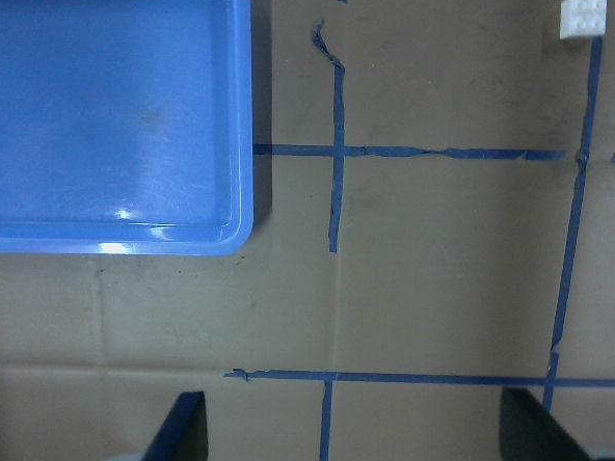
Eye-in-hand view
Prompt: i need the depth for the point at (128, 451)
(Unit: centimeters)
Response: That's 55.0cm.

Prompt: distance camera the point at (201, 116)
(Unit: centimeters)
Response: I'd say 46.5cm.

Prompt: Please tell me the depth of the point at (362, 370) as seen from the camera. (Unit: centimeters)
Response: That's 51.9cm.

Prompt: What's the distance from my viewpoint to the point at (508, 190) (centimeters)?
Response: I'd say 47.2cm.

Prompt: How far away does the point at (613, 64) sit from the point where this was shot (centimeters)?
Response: It's about 44.4cm away.

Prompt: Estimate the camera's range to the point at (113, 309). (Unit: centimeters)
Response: About 51.3cm from the camera.

